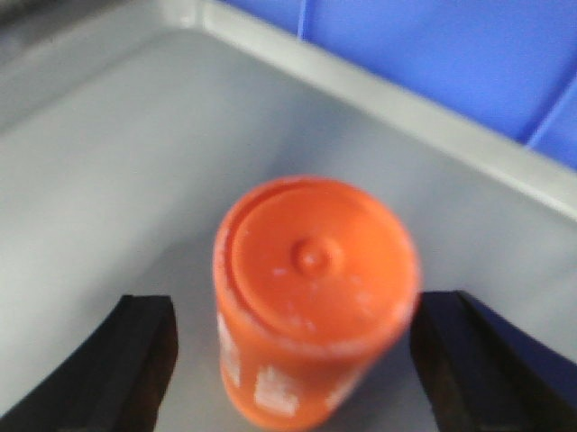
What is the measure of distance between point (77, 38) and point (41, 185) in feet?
0.32

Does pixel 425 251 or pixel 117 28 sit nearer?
pixel 425 251

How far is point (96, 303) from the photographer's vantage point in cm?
17.4

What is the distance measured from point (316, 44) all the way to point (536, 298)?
175 mm

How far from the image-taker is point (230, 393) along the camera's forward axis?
0.15m

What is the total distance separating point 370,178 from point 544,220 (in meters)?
0.08

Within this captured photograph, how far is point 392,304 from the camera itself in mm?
99

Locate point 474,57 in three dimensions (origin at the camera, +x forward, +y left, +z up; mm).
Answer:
(217, -91, 70)

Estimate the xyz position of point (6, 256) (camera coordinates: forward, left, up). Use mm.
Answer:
(182, 114, -22)

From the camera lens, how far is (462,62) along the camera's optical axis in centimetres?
22.2

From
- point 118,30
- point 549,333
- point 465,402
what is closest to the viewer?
point 465,402

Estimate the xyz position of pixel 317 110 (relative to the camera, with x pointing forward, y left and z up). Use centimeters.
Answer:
(24.2, -1.6, 5.0)

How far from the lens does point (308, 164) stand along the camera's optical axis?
8.65 inches

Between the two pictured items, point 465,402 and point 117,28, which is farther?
point 117,28

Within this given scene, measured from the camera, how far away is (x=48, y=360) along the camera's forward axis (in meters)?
0.16

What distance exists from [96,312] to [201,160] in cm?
8.3

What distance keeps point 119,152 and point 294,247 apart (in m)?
0.14

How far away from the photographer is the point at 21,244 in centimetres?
18.5

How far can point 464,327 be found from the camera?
3.68 inches

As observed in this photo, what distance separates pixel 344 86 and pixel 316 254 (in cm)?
15.9

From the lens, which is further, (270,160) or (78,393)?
(270,160)

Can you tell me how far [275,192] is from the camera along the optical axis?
4.46 inches

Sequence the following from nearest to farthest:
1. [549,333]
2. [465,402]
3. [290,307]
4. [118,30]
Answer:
[465,402]
[290,307]
[549,333]
[118,30]
